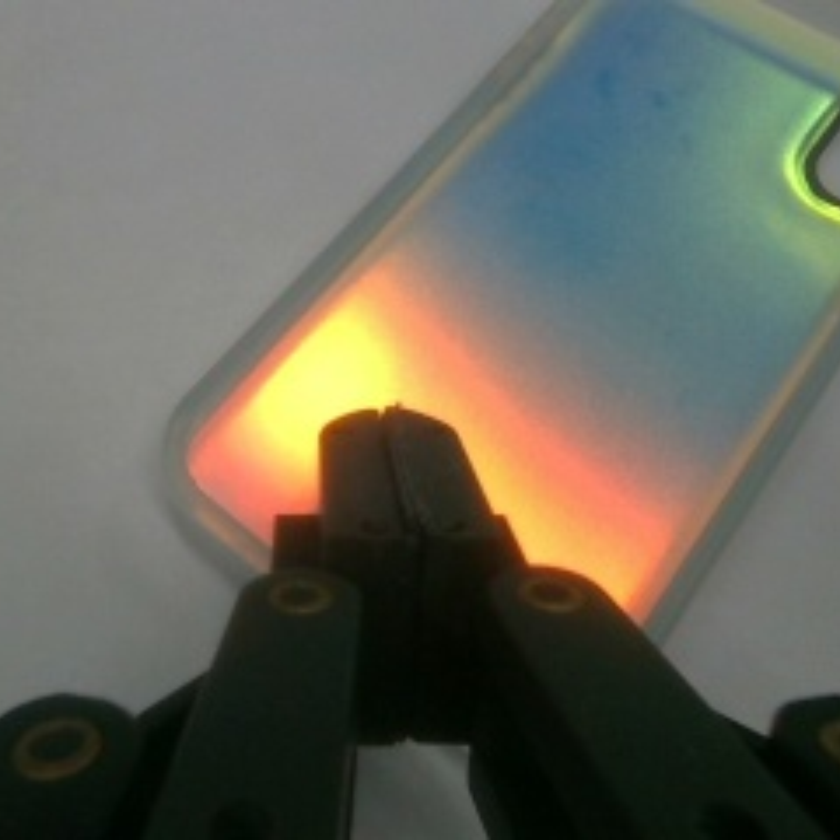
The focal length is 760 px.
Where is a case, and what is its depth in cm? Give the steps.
Location: (656, 264)
Edge pixels: (394, 181), (791, 437)
Size in pixels = sqrt((791 - 394)^2 + (437 - 181)^2) = 472 px
Real size ≈ 8.0 cm
Depth = focal length * real size / size in pixels = 760 * 8.0 / 472 = 12.9 cm
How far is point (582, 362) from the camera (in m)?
0.13
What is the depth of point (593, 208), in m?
0.14
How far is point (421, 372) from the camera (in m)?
0.13
